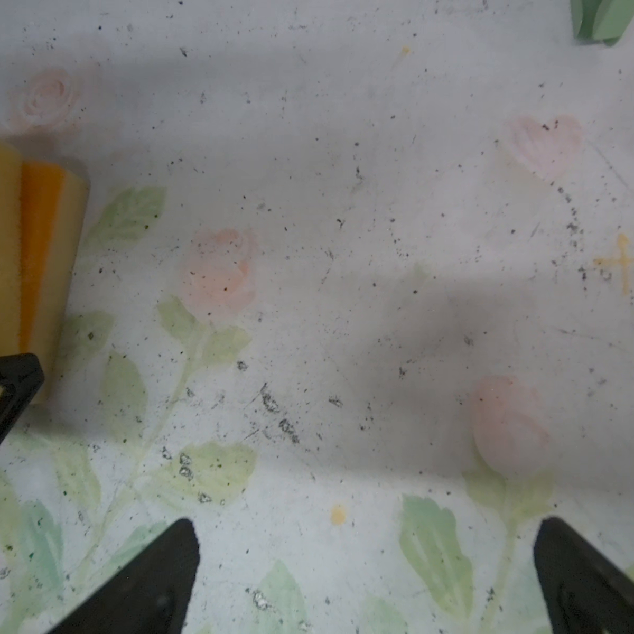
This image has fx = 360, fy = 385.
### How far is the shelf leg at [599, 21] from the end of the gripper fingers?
22 cm

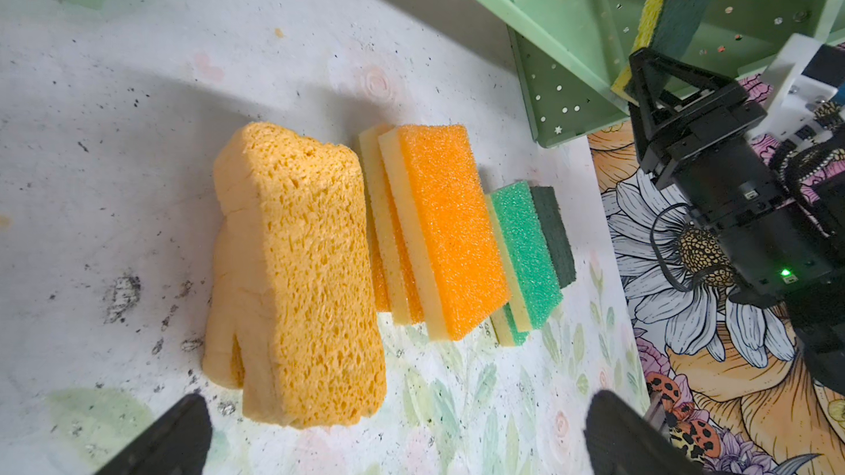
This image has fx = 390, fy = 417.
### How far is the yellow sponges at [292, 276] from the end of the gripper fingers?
7 cm

